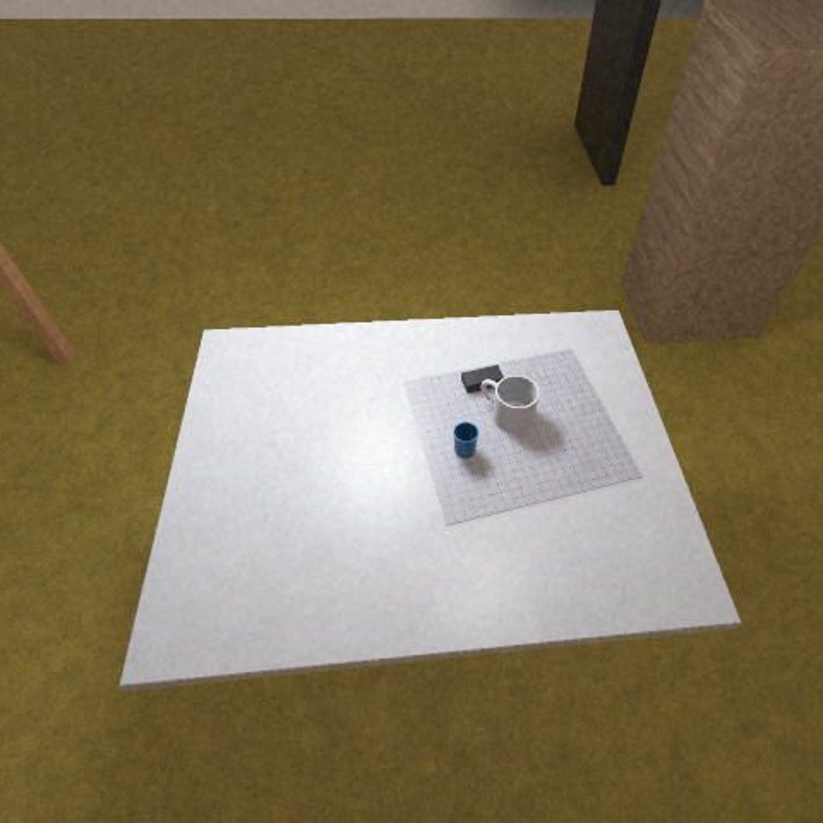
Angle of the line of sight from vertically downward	39°
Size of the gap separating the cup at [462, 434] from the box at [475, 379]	12 cm
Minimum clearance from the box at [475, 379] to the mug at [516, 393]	2 cm
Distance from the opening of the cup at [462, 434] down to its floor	5 cm
